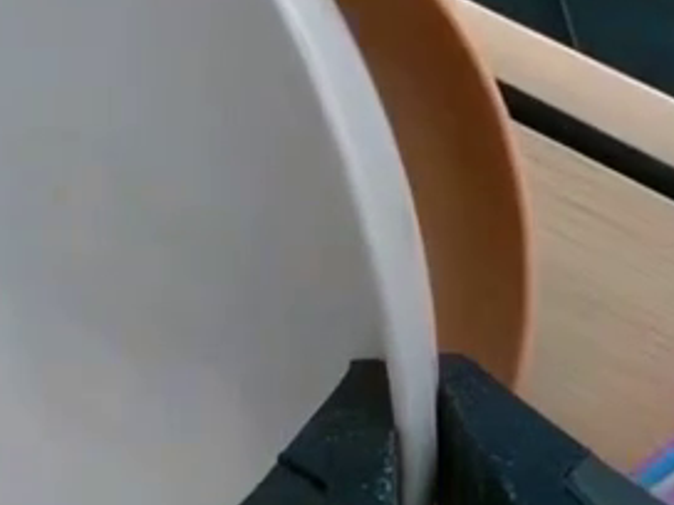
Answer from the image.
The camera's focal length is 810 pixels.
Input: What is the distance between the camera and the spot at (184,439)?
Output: around 14.2 centimeters
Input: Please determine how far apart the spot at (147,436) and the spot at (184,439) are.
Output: around 1.0 centimeters
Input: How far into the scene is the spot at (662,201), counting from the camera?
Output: around 16.3 centimeters
